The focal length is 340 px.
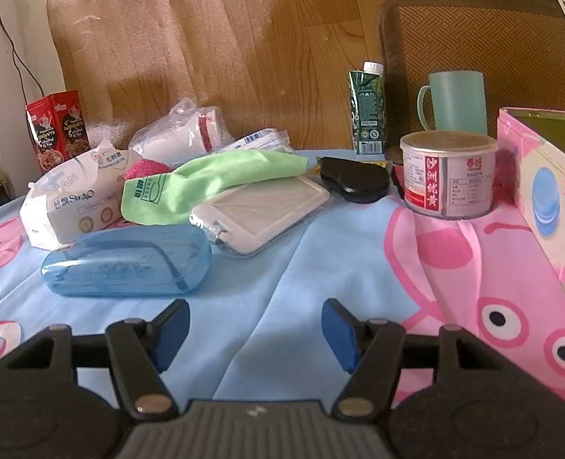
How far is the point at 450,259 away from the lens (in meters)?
0.194

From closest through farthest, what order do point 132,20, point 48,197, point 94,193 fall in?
point 48,197 → point 94,193 → point 132,20

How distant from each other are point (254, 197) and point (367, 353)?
0.219 metres

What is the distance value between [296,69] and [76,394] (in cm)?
54.3

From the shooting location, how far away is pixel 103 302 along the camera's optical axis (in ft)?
0.696

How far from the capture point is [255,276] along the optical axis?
0.219 meters

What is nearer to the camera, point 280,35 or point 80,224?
point 80,224

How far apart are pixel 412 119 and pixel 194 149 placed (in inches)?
12.84

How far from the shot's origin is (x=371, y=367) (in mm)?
70

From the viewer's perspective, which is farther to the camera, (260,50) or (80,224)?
(260,50)

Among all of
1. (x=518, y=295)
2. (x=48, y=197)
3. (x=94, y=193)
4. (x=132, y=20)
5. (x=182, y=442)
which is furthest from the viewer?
(x=132, y=20)

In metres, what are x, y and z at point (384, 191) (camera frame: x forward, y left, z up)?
(0.292, -0.091, 0.033)

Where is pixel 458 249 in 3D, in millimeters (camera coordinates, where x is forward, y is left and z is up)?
(202, -116, -13)

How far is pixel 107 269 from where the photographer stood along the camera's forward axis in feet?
0.711

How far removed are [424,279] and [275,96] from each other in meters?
0.448

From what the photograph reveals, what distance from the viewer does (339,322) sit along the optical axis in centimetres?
10.5

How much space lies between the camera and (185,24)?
1.680 ft

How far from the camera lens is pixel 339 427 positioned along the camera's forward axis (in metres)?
0.052

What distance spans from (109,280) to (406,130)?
43.3cm

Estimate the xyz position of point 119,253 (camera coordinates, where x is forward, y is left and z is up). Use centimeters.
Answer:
(22.1, 11.4, -1.7)

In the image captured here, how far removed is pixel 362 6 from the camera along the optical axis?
424mm

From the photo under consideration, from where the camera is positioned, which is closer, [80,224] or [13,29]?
[80,224]

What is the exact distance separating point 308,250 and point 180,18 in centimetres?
51.8
